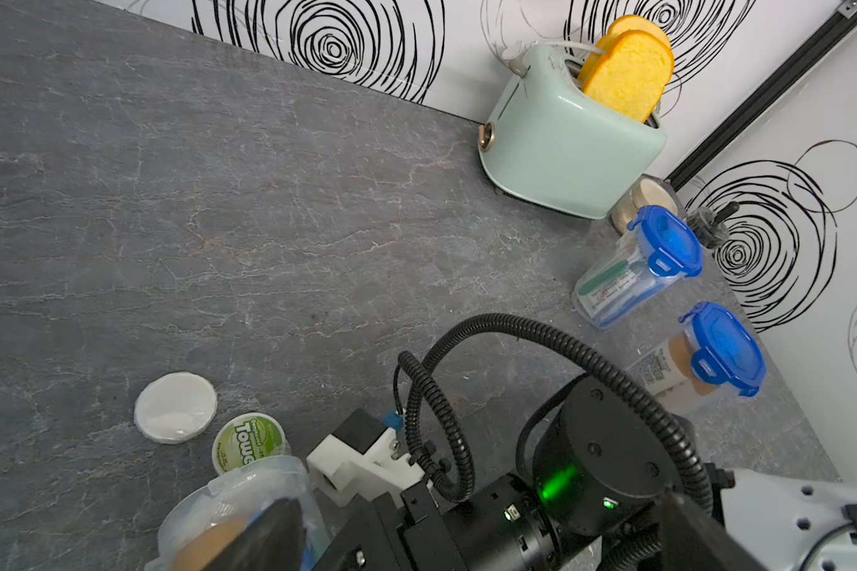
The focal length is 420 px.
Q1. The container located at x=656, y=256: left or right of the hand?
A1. Relative to the end effector, the container located at x=656, y=256 falls on the right.

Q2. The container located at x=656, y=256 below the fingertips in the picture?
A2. No.

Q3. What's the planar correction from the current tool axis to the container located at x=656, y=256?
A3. The sideways and vertical offset from the gripper's axis to the container located at x=656, y=256 is 19.1cm right and 9.9cm down.

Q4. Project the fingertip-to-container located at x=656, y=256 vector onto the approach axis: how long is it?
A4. Along where the gripper points, the separation between its tips and the container located at x=656, y=256 is 34.9cm.

